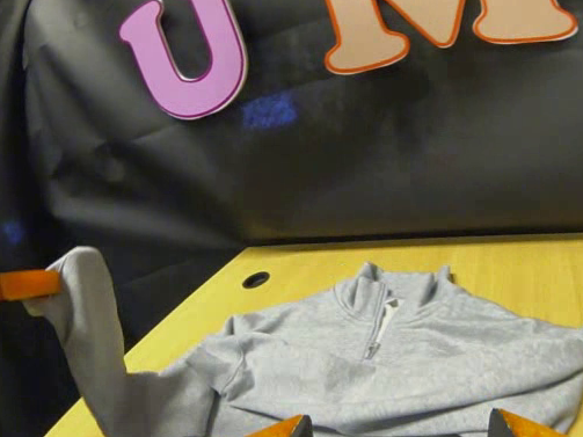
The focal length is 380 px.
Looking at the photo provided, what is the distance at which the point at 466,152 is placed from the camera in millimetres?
497

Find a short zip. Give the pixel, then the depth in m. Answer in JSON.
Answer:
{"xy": [379, 319], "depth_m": 0.414}

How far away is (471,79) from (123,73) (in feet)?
2.046

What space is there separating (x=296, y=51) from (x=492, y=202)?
16.37 inches

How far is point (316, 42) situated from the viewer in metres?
0.531

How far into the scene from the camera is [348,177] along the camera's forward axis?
61.8 centimetres

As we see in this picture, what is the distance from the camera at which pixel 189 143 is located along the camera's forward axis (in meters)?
0.693

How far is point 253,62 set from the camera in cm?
59.1

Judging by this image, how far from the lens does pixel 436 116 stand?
1.637 feet

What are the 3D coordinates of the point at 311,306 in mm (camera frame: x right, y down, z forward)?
(24, 133, 488)

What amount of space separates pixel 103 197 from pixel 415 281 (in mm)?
688

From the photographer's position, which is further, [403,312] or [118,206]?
[118,206]

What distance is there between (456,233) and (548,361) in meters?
0.363

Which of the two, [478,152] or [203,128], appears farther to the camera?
[203,128]

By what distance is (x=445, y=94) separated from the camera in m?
0.478

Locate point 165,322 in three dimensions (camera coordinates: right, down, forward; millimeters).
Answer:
(-242, 203, 636)

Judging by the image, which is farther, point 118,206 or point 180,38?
point 118,206

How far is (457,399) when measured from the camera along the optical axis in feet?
0.773
